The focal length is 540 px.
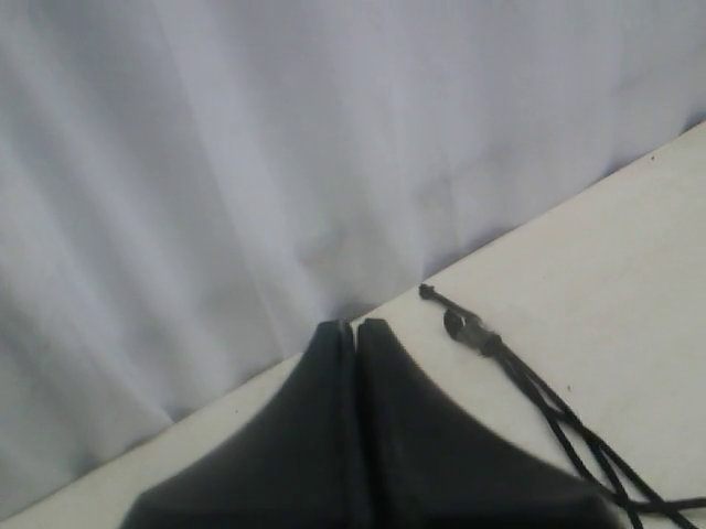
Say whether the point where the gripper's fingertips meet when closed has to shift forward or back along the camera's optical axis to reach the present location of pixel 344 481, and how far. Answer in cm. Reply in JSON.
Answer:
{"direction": "back", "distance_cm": 6.2}

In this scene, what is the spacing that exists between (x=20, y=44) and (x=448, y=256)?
487 mm

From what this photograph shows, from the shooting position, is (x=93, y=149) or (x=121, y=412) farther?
(x=121, y=412)

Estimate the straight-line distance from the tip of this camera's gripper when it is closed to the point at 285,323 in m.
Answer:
0.48

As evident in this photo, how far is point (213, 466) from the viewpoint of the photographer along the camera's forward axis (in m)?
0.06

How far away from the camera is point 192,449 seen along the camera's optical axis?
54.4 centimetres

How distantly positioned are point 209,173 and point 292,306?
0.18m

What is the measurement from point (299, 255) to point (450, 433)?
50.0 cm

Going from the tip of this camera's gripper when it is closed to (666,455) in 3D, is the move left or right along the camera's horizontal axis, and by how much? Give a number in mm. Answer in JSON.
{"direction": "right", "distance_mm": 245}

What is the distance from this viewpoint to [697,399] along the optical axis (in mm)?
460

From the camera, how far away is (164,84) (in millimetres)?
428

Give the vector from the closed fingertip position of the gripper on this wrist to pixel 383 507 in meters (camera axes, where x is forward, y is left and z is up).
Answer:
(-0.058, -0.002, 0.002)

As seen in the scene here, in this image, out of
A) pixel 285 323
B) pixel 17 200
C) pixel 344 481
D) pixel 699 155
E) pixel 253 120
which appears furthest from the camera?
pixel 699 155

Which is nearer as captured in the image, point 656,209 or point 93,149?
point 93,149

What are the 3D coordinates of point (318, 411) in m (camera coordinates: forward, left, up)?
(0.078, 0.005, -0.025)

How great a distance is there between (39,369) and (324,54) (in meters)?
0.37

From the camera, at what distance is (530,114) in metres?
0.63

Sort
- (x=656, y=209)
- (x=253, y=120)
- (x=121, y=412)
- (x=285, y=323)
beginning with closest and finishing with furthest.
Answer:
(x=253, y=120) → (x=121, y=412) → (x=285, y=323) → (x=656, y=209)

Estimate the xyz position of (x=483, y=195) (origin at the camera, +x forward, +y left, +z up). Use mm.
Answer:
(660, -162, 54)

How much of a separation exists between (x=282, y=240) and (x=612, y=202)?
1.429 feet

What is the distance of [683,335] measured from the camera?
514 millimetres

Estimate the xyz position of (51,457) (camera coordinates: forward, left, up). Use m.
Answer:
(0.520, 0.284, -0.207)

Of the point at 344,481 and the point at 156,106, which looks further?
the point at 156,106

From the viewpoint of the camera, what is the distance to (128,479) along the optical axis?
53.3cm

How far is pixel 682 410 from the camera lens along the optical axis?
0.46 meters

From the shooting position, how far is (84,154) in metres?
0.43
